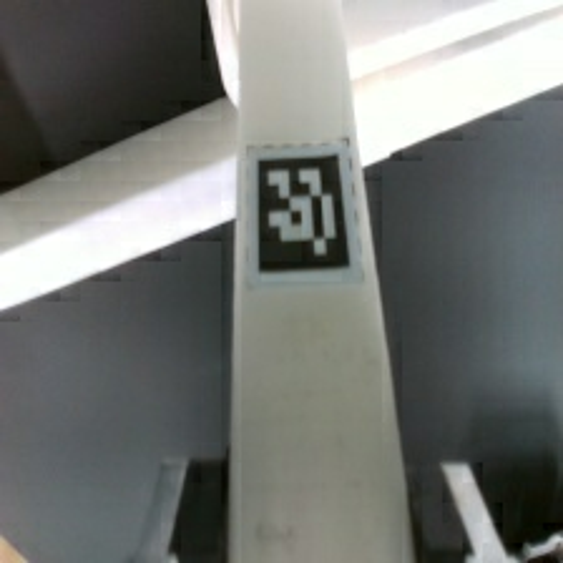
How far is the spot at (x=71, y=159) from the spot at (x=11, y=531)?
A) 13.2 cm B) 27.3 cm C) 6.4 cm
B
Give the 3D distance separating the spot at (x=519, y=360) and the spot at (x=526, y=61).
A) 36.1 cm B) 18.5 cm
B
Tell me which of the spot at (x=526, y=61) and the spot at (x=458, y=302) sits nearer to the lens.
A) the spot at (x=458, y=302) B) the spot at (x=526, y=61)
B
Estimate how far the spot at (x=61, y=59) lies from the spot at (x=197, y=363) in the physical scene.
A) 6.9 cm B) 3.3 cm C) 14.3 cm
C
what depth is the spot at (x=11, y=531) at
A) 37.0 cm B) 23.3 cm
A
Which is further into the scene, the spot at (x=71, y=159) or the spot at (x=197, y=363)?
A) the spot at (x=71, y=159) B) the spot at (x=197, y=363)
B
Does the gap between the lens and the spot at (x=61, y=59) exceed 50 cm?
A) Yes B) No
B
